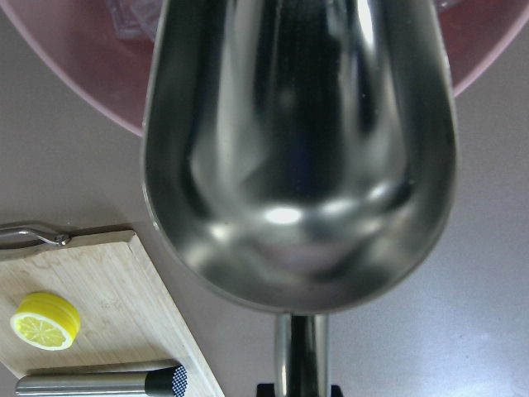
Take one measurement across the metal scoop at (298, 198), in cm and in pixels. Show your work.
Real size ≈ 11.0 cm
Endpoints: (145, 198), (451, 198)
Apparent size = 451 - 145 = 306 px
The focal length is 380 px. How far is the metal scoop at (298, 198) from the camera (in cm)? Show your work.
Distance = focal length × real size / apparent size = 380 × 11.0 / 306 = 13.7 cm
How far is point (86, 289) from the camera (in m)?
0.35
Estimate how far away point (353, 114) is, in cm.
12.8
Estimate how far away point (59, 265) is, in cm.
33.5
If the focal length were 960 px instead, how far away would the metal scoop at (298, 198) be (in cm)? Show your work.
Distance = focal length × real size / apparent size = 960 × 11.0 / 306 = 34.5 cm
